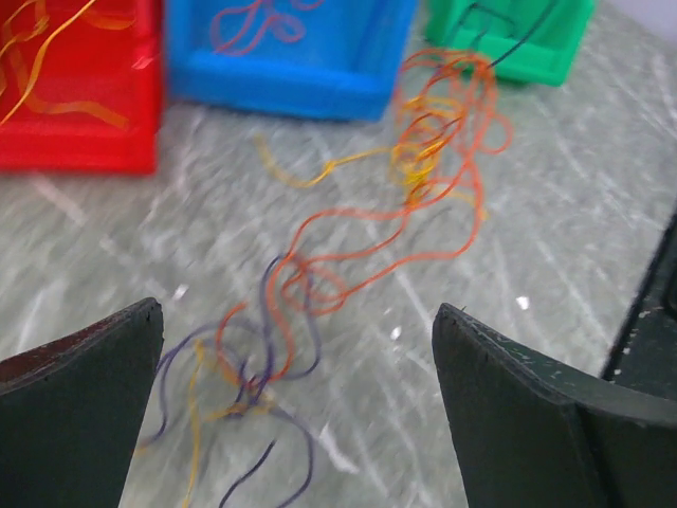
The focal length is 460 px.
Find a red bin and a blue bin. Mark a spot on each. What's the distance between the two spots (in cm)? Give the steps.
Red bin: pixel (32, 73), depth ≈ 32.1 cm
Blue bin: pixel (322, 76), depth ≈ 30.9 cm
Offset across the image ≈ 20.6 cm
Depth offset = 32.1 - 30.9 = 1.2 cm
Straight-line distance = √(offset across the image² + depth offset²) = √(20.6² + 1.2²) = 20.6 cm
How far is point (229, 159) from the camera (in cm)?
33.3
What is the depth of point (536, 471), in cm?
7.9
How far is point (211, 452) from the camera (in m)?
0.253
